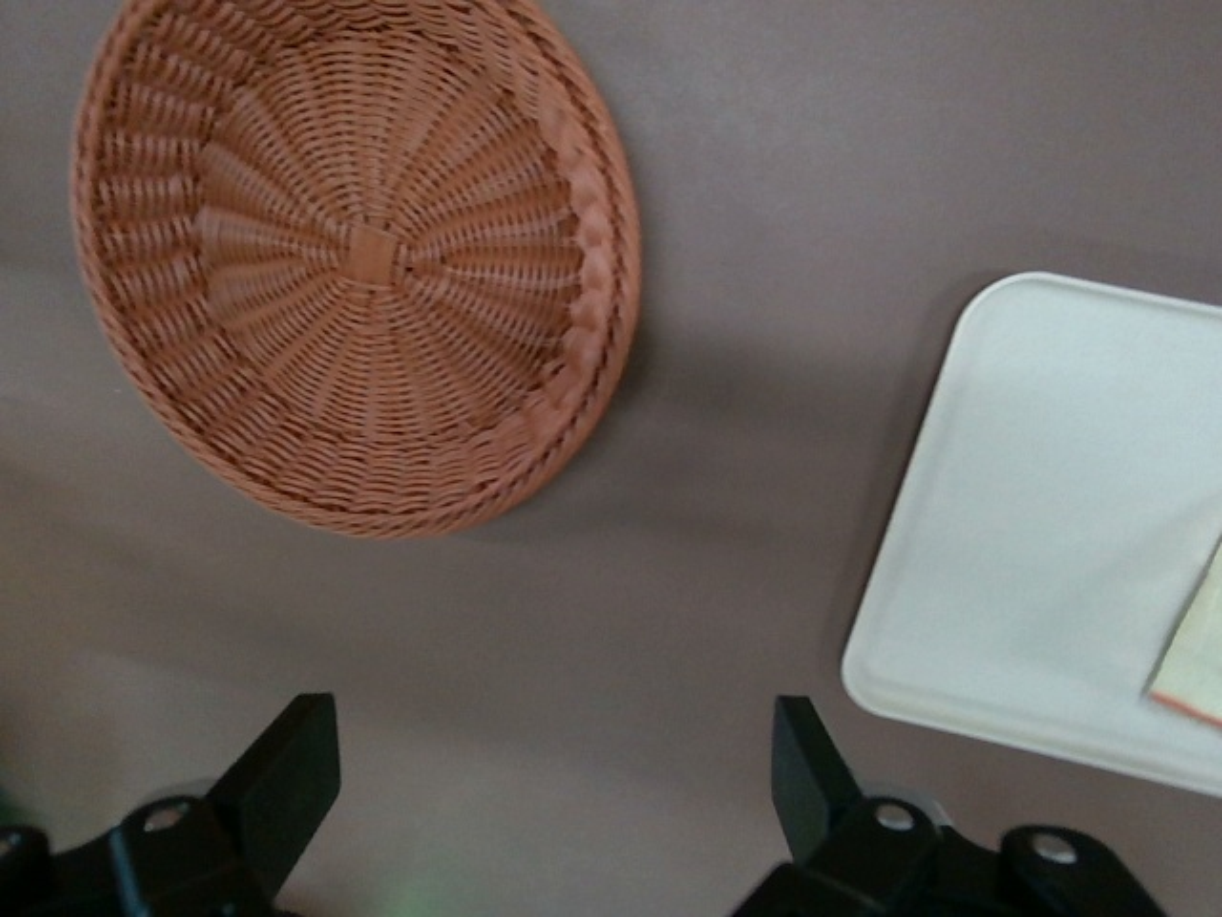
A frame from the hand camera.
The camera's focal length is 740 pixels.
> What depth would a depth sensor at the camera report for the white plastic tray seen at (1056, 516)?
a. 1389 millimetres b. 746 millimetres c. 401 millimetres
c
